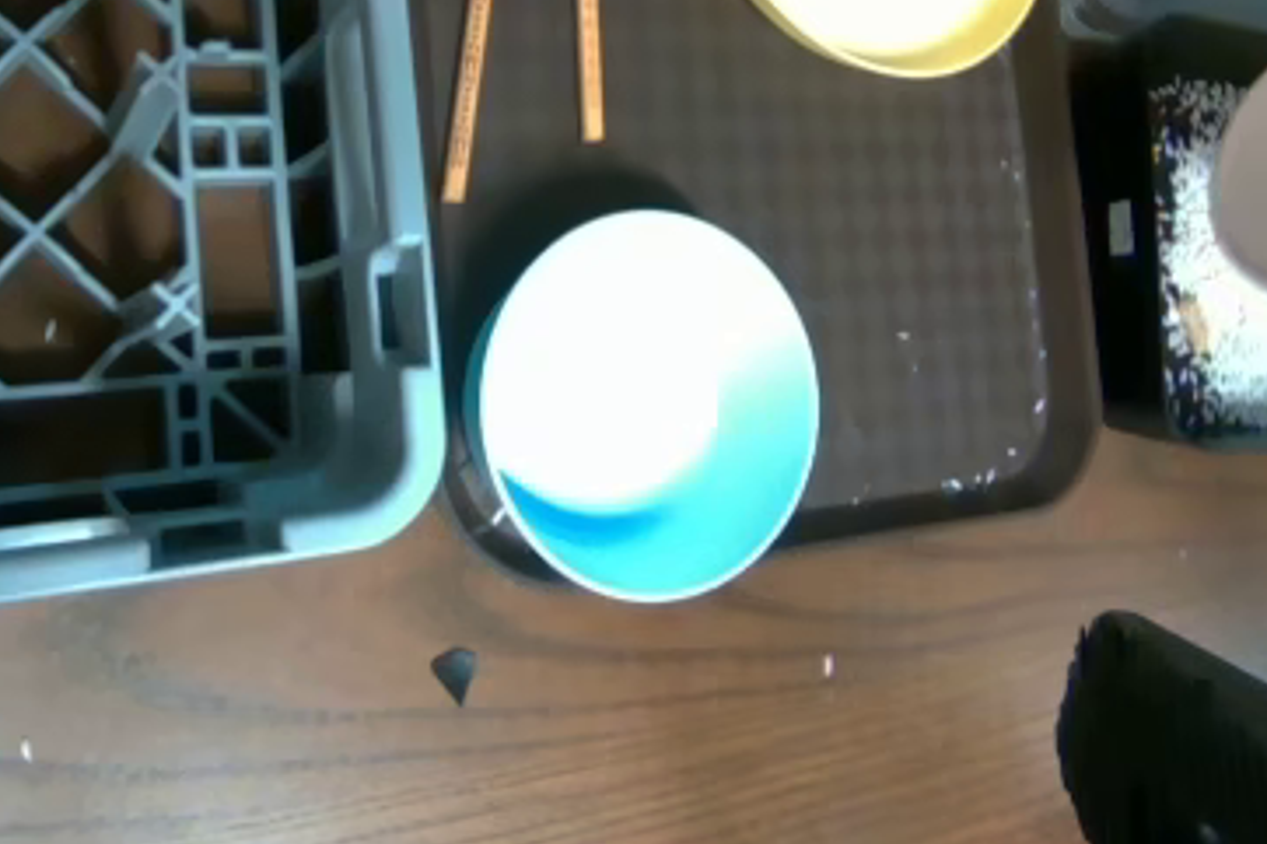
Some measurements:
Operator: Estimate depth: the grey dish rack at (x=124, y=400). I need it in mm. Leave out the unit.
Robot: 327
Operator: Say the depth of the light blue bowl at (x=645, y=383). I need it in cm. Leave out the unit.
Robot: 39.8
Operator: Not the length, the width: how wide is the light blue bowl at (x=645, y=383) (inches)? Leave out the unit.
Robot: 4.4
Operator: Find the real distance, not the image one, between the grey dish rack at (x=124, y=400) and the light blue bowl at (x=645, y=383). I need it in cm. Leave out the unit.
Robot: 17.4
